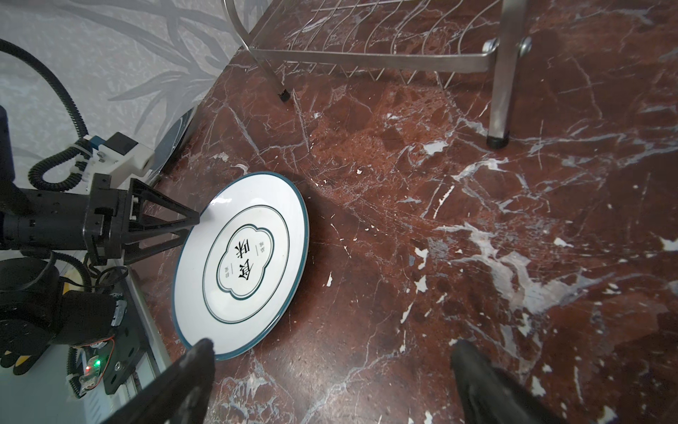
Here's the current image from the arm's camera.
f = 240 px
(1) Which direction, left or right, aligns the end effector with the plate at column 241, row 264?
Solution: left
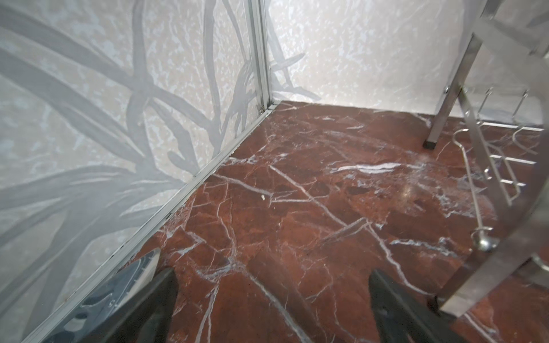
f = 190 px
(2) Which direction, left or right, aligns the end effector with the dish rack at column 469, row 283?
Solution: right
